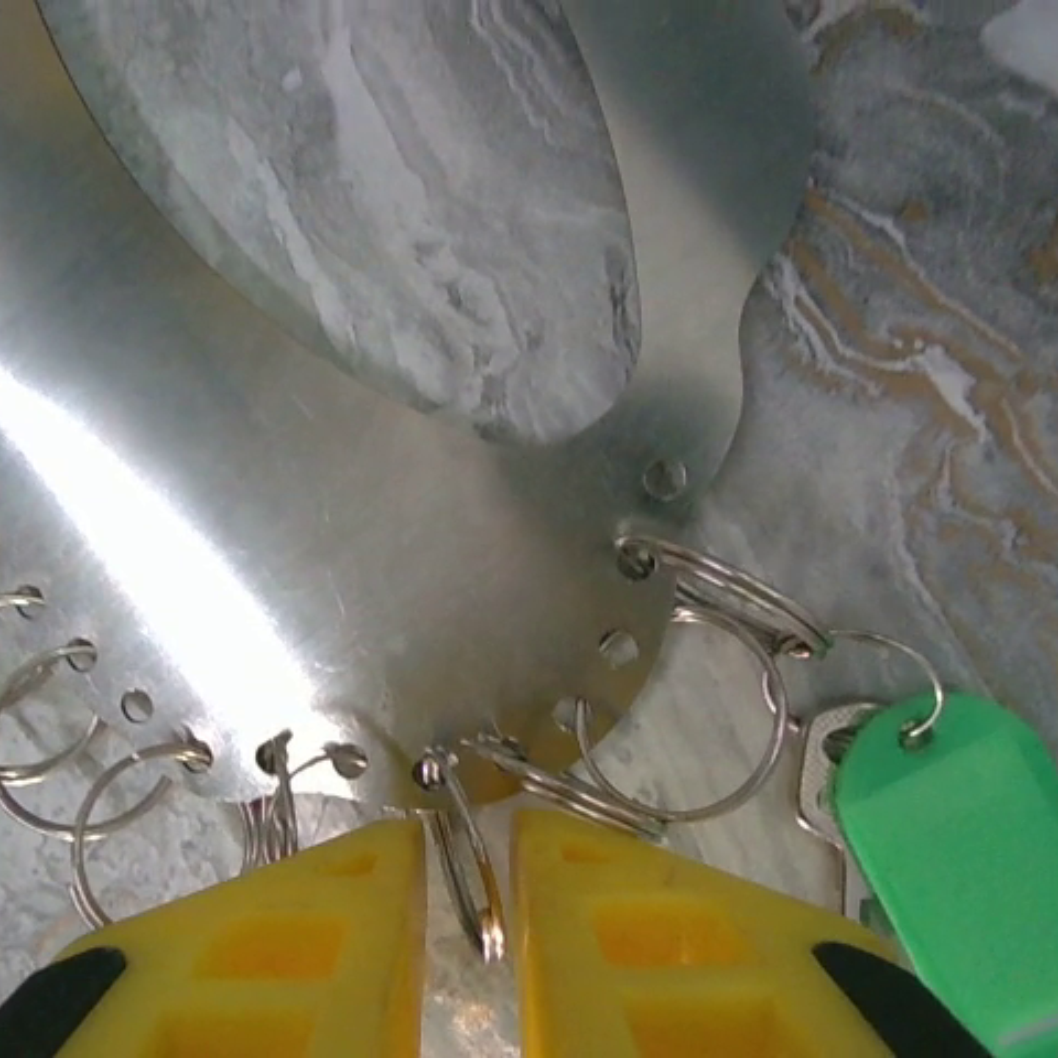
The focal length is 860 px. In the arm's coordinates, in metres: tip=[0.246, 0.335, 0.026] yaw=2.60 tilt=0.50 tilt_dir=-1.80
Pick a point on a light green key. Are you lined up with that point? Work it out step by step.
Light green key: at (986, 860)
Where the gripper would land: (479, 832)
Gap right in the picture ≈ 0.053 m
Gap up in the picture ≈ 0.001 m
Picture right, in the arm's axes = (cos(yaw), sin(yaw)) = (cos(2.60), sin(2.60)) = (-0.857, 0.516)
Picture up, in the arm's axes = (-sin(yaw), cos(yaw)) = (-0.516, -0.857)
Move = gap right × picture right + gap up × picture up = 0.053 × (-0.857, 0.516) + 0.001 × (-0.516, -0.857) = (-0.046, 0.026) m
Goal = tip + move = (0.246, 0.335) + (-0.046, 0.026) = (0.200, 0.361) m
Distance to move = √((-0.046)² + 0.026²) = 0.053 m
Lined up (within 0.02 m)? 0.053 ≥ 0.02, so no
